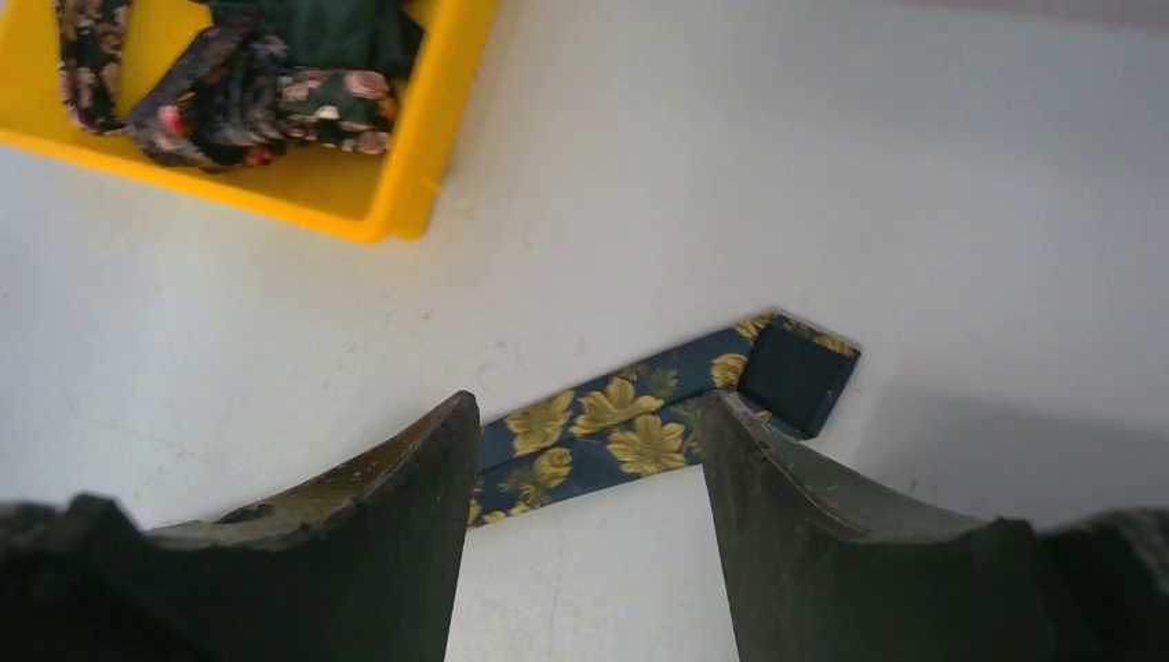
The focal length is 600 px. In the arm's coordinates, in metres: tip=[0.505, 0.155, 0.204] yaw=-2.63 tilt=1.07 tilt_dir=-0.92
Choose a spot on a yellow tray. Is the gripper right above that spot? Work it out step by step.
Yellow tray: pixel (354, 196)
Spot straight below the gripper: (675, 419)
Error right in the image ≈ -0.216 m
Error up in the image ≈ 0.155 m
Image right, in the arm's axes = (cos(yaw), sin(yaw)) = (cos(-2.63), sin(-2.63)) = (-0.872, -0.490)
Image up, in the arm's axes = (-sin(yaw), cos(yaw)) = (0.490, -0.872)
Move = error right · image right + error up · image up = -0.216 · (-0.872, -0.490) + 0.155 · (0.490, -0.872) = (0.264, -0.029) m
Goal = tip + move = (0.505, 0.155) + (0.264, -0.029) = (0.769, 0.126) m
Distance to move = √(0.264² + (-0.029)²) = 0.266 m
Lined up (within 0.02 m)? 0.266 ≥ 0.02, so no
